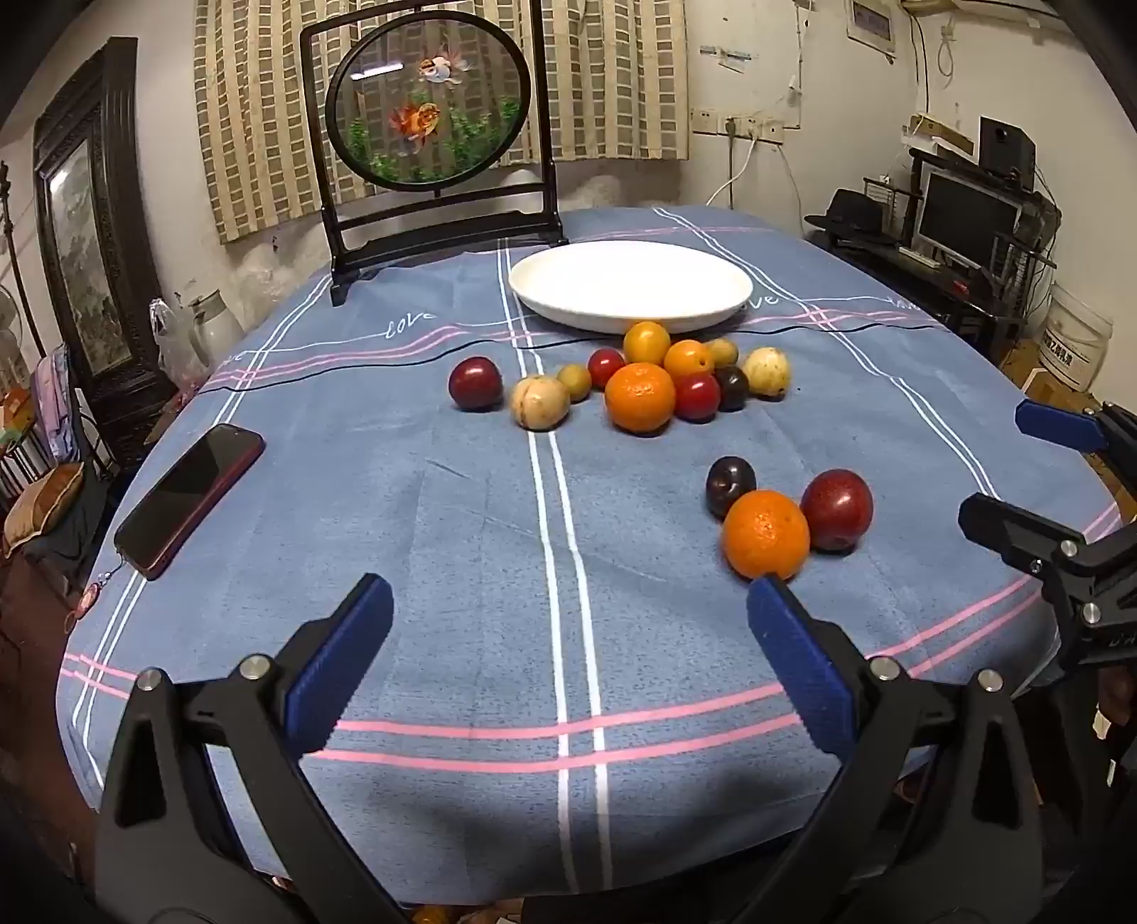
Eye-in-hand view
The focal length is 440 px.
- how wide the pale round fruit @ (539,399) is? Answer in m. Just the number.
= 0.040
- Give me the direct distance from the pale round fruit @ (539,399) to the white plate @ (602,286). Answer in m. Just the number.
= 0.249
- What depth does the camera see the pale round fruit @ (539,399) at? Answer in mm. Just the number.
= 279
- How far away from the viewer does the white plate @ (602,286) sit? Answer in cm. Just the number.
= 46.9
